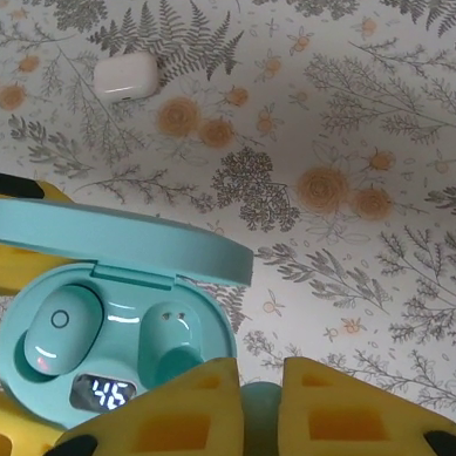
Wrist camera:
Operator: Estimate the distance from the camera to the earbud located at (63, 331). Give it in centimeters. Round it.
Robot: The depth is 10 centimetres.
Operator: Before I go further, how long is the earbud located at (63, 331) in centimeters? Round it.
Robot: Roughly 2 centimetres.
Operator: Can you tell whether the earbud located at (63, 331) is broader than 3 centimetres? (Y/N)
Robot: N.
